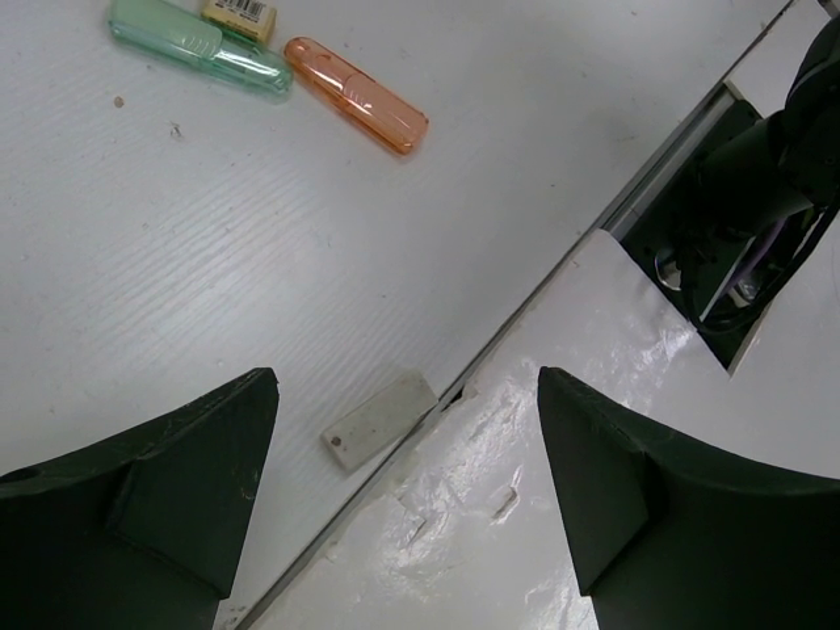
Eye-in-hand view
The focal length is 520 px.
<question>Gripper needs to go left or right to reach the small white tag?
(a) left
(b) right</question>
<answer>a</answer>
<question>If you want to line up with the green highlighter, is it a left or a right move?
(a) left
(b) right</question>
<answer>a</answer>
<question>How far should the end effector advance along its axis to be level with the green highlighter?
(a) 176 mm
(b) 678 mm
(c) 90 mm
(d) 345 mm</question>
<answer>a</answer>
